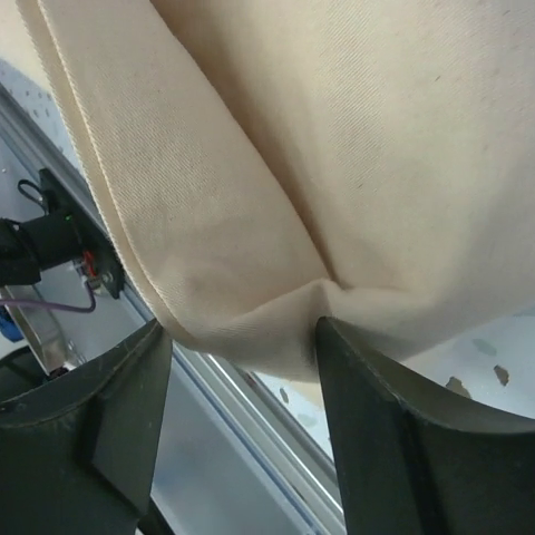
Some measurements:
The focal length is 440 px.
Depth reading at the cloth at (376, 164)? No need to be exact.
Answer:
139 millimeters
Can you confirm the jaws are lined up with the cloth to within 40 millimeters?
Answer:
No
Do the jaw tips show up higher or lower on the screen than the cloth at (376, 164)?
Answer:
Lower
